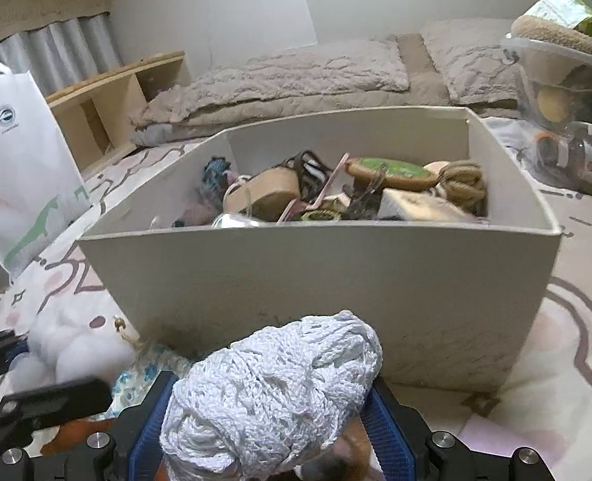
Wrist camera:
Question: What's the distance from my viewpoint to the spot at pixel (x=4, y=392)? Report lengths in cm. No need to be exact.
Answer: 21 centimeters

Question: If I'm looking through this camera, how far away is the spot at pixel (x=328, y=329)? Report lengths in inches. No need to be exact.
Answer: 4 inches

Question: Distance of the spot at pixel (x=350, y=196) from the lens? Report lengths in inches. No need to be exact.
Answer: 12 inches

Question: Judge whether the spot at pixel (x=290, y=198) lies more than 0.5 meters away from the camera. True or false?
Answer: false

